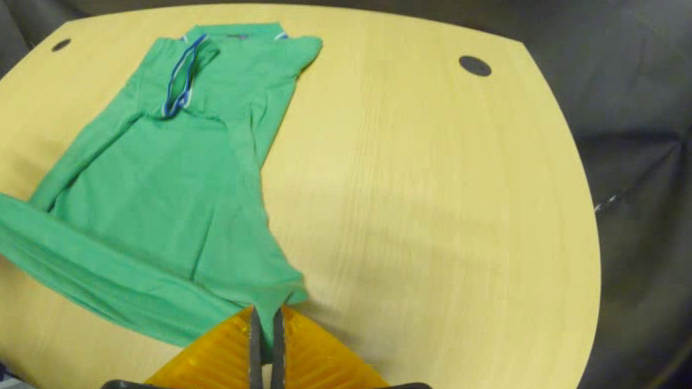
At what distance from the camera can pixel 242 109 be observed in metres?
0.336

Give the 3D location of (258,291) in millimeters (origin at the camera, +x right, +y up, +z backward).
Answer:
(-65, -88, -237)

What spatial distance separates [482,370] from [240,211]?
277 mm

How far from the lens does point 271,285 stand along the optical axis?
242 mm

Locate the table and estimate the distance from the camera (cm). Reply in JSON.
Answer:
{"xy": [429, 204], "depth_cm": 30.3}

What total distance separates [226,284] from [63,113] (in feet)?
1.263

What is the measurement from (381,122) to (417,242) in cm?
15.9

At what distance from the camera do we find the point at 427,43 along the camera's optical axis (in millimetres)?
463

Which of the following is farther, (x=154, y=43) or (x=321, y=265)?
(x=154, y=43)

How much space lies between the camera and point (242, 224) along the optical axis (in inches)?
10.61

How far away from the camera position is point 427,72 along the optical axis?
0.417 metres

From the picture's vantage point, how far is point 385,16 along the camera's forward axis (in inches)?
19.97

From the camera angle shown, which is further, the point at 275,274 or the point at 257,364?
the point at 275,274

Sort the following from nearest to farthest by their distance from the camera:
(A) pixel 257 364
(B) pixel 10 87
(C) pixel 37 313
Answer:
1. (A) pixel 257 364
2. (C) pixel 37 313
3. (B) pixel 10 87

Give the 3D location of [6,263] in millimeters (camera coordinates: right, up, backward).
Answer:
(-364, -103, -194)

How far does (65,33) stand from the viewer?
0.453 metres

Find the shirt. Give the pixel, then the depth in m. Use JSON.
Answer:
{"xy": [169, 195], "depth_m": 0.273}

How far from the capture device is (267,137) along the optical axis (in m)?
0.323

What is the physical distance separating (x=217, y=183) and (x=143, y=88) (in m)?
0.211
